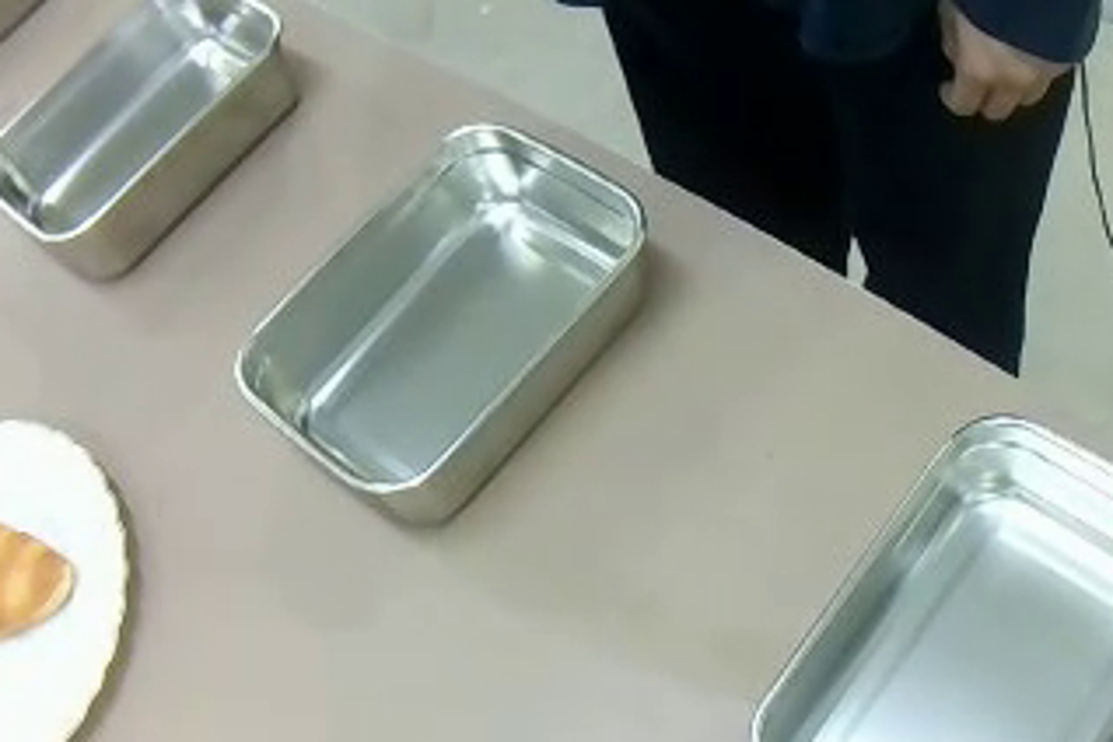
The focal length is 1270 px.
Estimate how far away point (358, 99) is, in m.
0.695
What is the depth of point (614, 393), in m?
0.594
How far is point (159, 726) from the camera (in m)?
0.562
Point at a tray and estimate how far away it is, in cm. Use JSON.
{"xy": [432, 341], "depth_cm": 62.3}
